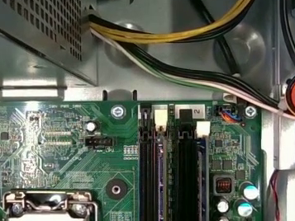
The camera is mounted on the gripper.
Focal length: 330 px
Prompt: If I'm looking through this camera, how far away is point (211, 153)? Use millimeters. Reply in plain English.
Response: Relative to the camera, point (211, 153) sits at a depth of 179 mm.

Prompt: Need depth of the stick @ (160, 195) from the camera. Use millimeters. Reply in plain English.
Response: Relative to the camera, the stick @ (160, 195) sits at a depth of 157 mm.

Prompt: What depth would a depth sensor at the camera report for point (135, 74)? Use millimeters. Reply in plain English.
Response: As far as I can tell, point (135, 74) is 191 mm from the camera.

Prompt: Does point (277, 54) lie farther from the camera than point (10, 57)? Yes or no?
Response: yes

